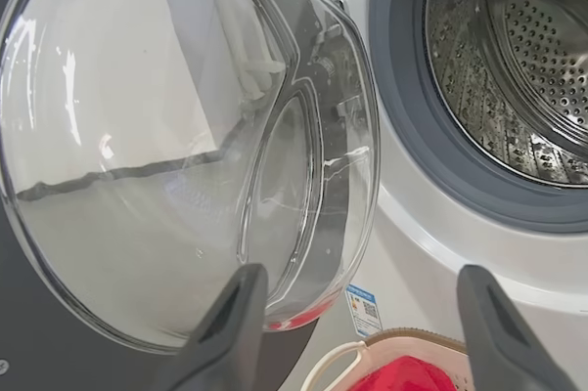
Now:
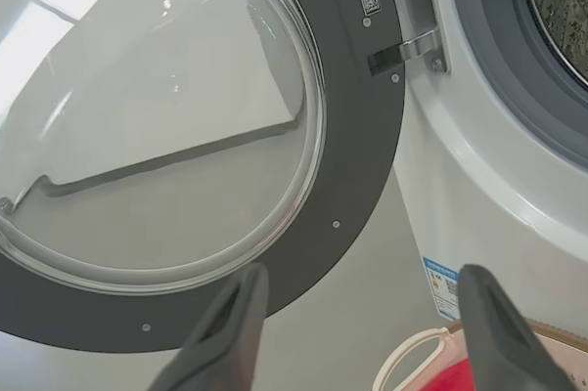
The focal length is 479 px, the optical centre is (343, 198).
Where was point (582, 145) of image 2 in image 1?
[471, 190]
